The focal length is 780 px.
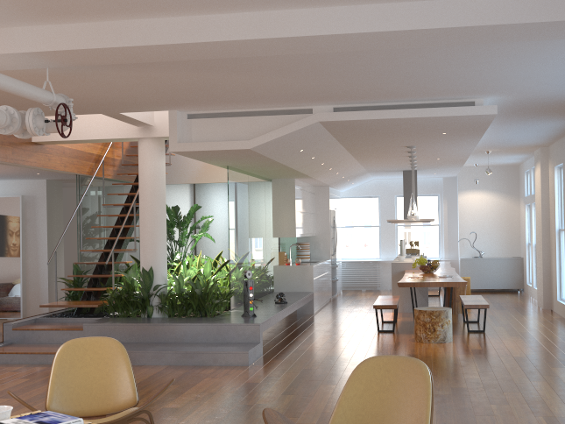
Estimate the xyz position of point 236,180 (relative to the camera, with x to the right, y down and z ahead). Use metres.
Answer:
(-0.62, -0.42, 10.65)

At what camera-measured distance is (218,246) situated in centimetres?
1389

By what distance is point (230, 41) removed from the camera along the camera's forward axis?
5.03 metres

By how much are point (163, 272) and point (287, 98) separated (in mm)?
3077

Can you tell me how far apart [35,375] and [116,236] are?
12.4 ft

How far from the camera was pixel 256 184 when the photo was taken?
11.9m

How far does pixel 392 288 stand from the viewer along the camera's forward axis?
42.3 ft

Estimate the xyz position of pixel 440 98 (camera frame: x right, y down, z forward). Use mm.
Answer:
(1593, -1145, 7844)

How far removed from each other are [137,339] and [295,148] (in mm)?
2887

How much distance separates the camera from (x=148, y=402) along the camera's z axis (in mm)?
4414

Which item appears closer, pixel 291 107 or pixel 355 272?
pixel 291 107

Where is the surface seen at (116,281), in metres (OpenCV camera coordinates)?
(-2.34, 0.98, 10.99)

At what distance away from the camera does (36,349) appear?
343 inches

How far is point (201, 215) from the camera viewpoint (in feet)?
45.8

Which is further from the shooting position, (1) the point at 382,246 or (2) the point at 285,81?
(1) the point at 382,246

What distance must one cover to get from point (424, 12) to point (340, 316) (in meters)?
8.18

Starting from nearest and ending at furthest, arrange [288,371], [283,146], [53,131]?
[53,131] → [288,371] → [283,146]

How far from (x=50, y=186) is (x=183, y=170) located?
229cm

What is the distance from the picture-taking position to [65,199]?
14564mm

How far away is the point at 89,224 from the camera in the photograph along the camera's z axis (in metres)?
11.7

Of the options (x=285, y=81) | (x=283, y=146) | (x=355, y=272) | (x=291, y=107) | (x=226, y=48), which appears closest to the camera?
(x=226, y=48)

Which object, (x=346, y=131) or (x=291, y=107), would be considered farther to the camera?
(x=346, y=131)

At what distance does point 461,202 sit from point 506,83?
10076 millimetres
